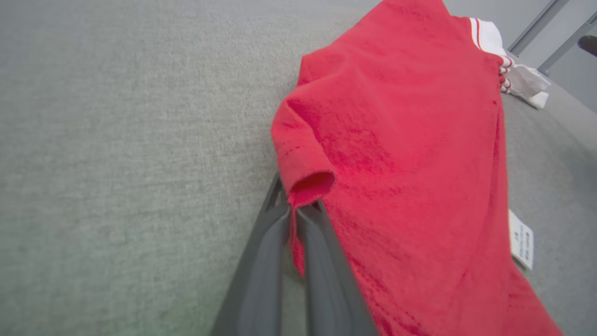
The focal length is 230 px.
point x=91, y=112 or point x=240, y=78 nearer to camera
point x=91, y=112

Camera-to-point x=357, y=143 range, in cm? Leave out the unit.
12.8

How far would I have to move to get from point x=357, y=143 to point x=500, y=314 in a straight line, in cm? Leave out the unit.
10.4

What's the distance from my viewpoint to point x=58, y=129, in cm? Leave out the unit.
10.3

